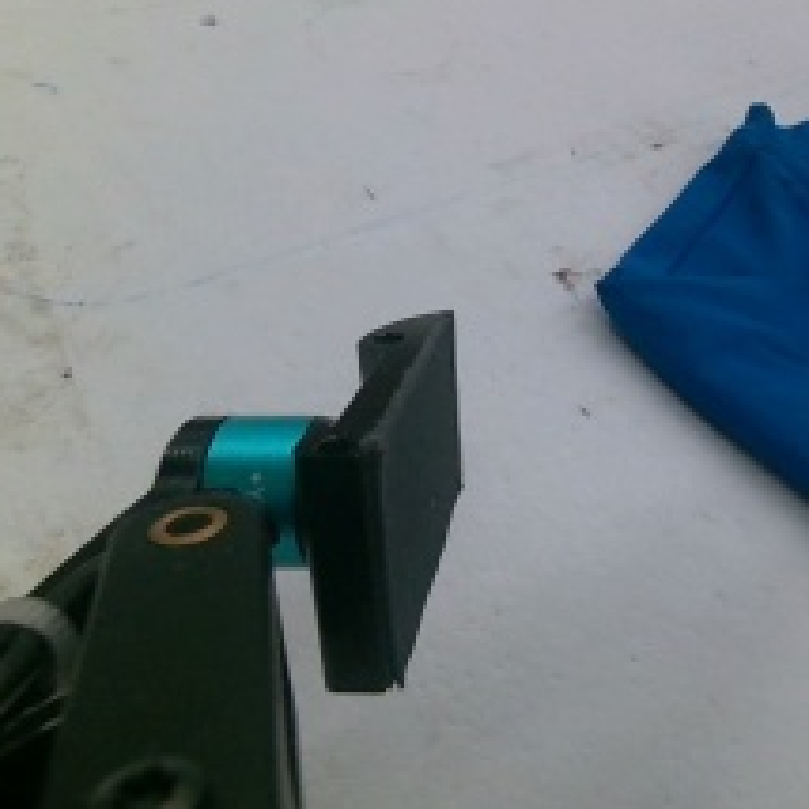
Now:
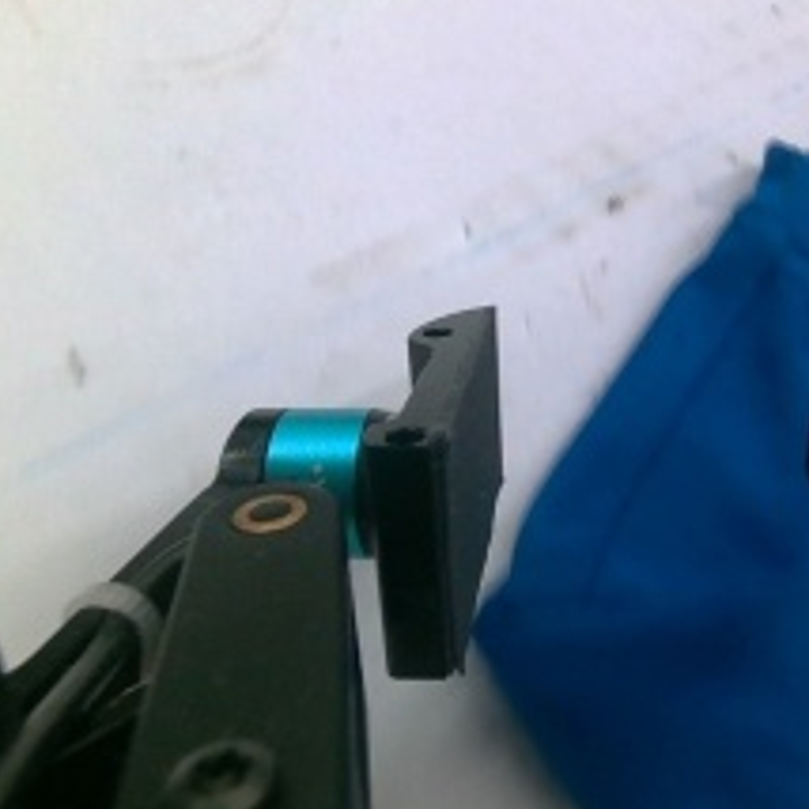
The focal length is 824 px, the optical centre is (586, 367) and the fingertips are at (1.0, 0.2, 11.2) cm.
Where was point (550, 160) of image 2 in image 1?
[617, 124]
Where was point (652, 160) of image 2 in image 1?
[678, 128]
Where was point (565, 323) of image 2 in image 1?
[632, 193]
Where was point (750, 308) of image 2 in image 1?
[742, 182]
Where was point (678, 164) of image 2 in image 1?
[694, 130]
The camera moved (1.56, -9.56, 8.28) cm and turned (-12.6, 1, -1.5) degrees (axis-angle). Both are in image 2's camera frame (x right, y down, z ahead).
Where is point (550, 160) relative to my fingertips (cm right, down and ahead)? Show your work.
Match in image 1: (617, 124)
Lens distortion: small
Without the rotation = (617, 124) rotated by (12.6, -1, 1.5) degrees = (614, -89)
Parallax in y = -89 - 160 = -249 px
Pixels from centre = -89 - 367 = -456 px
Depth = (focal length * move down - pixels from centre * move ahead) / parallax = (824 * (-9.56) - (-456) * 8.28) / (-249) = (-7877.44 - (-3775.68)) / (-249) = -4101.76 / (-249) = 16.5 cm
Right of the camera = (x - centre x) * depth / focal length = (550 - 586) * 16.5 / 824 = -0.7 cm
Down from the camera = (y - centre y) * depth / focal length = (160 - 367) * 16.5 / 824 = -4.1 cm
Offset = (right, down, depth) - fingertips = (-0.7, -4.1, 16.5) - (1.0, 0.2, 11.2) = (-1.7, -4.3, 5.3) cm
Would closing now pinch that exact spot? no
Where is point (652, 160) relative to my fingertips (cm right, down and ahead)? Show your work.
Match in image 1: (678, 128)
Lens distortion: small
Without the rotation = (678, 128) rotated by (12.6, -1, 1.5) degrees = (681, -82)
Parallax in y = -82 - 160 = -242 px
Pixels from centre = -82 - 367 = -449 px
Depth = (focal length * move down - pixels from centre * move ahead) / parallax = (824 * (-9.56) - (-449) * 8.28) / (-242) = (-7877.44 - (-3717.72)) / (-242) = -4159.72 / (-242) = 17.2 cm
Right of the camera = (x - centre x) * depth / focal length = (652 - 586) * 17.2 / 824 = 1.4 cm
Down from the camera = (y - centre y) * depth / focal length = (160 - 367) * 17.2 / 824 = -4.3 cm
Offset = (right, down, depth) - fingertips = (1.4, -4.3, 17.2) - (1.0, 0.2, 11.2) = (0.4, -4.5, 6.0) cm
Would closing now pinch that exact spot? no
